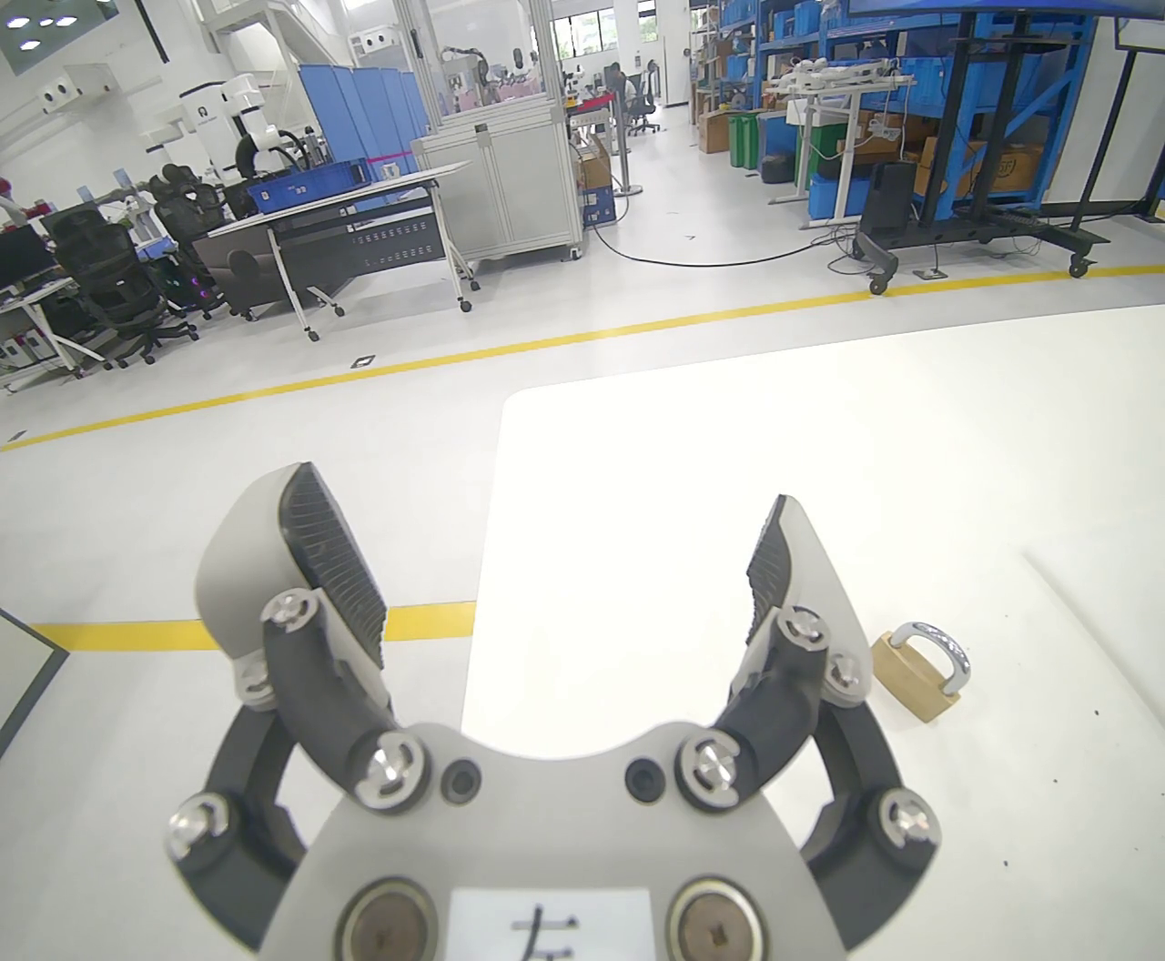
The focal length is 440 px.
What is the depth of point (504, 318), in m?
2.466
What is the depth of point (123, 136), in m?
4.092
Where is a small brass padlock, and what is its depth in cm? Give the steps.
Location: (907, 675)
Edges: (887, 631), (957, 701)
Span in pixels = sqrt((957 - 887)**2 + (701 - 631)**2) = 99 px
True span ~ 4.8 cm
Depth = focal length * true span / span in pixels = 440 * 4.8 / 99 = 21.3 cm
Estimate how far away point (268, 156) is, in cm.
288.9
